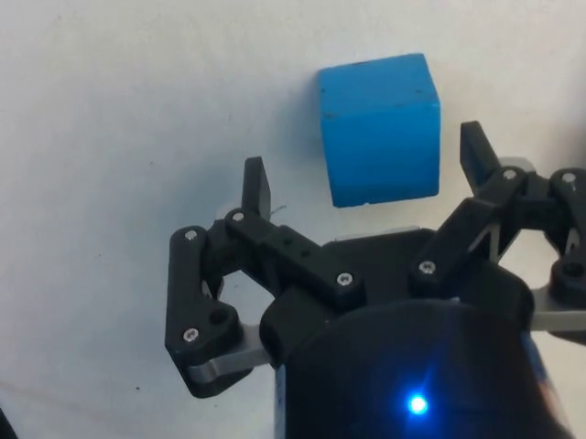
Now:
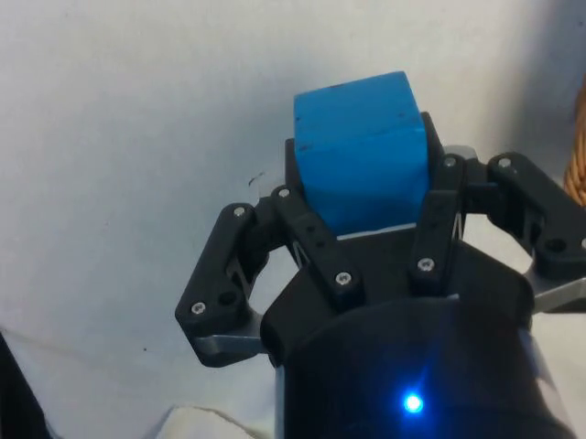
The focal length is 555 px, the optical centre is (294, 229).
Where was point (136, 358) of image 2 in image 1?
[129, 396]
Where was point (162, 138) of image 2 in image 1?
[168, 165]
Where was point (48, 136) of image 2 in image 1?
[32, 159]
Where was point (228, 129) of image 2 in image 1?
[246, 157]
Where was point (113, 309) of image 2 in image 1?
[105, 346]
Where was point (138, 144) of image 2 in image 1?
[139, 171]
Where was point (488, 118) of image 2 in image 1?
[553, 154]
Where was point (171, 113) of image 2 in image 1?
[180, 138]
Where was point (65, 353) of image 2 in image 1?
[49, 389]
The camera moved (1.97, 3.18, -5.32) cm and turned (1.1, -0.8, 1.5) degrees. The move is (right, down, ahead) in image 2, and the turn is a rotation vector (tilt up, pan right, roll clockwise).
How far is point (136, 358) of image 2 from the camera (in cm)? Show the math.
Same point in image 1: (129, 396)
Lens distortion: small
Corrected for the turn = (129, 396) rotated by (-1.1, 0.8, -1.5) degrees = (141, 411)
Shift in y = 411 - 358 = 53 px
Pixels from centre = 411 - 229 = 182 px
Depth = (focal length * move down - pixels from centre * move ahead) / shift = (555 * 3.18 - 182 * (-5.32)) / 53 = (1764.9 - (-968.24)) / 53 = 2733.14 / 53 = 51.6 cm
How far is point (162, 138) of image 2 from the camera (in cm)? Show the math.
Same point in image 1: (168, 165)
Lens distortion: small
Corrected for the turn = (168, 165) rotated by (-1.1, 0.8, -1.5) degrees = (175, 179)
Shift in y = 179 - 138 = 41 px
Pixels from centre = 179 - 229 = -50 px
Depth = (focal length * move down - pixels from centre * move ahead) / shift = (555 * 3.18 - (-50) * (-5.32)) / 41 = (1764.9 - 266) / 41 = 1498.9 / 41 = 36.6 cm
